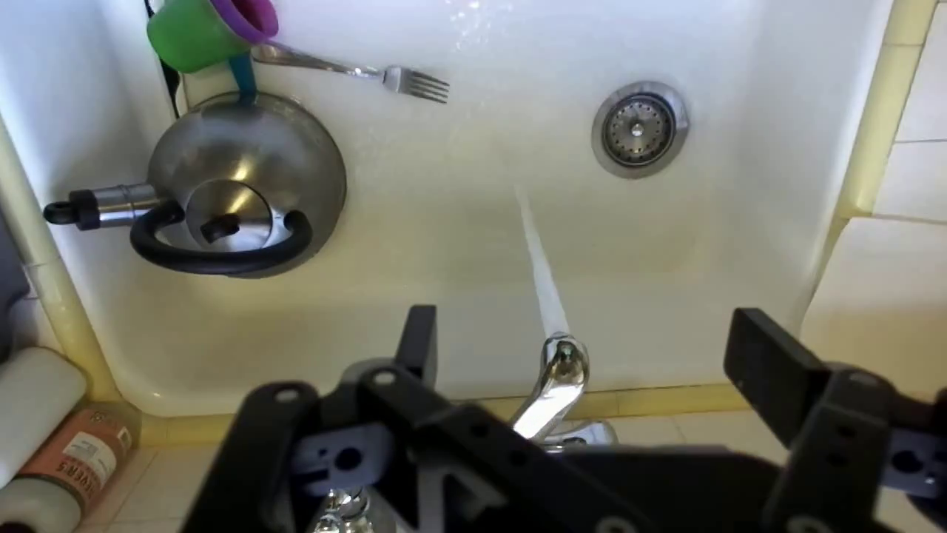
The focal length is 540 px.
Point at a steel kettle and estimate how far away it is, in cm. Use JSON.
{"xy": [241, 193], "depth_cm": 50.5}
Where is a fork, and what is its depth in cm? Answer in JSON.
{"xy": [402, 80], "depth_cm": 58.4}
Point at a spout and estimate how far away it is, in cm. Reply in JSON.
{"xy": [564, 371], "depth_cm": 32.4}
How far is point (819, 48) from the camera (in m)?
0.501
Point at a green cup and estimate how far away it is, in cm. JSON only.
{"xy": [202, 30], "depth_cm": 50.2}
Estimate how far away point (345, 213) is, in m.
0.655
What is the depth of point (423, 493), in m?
0.098
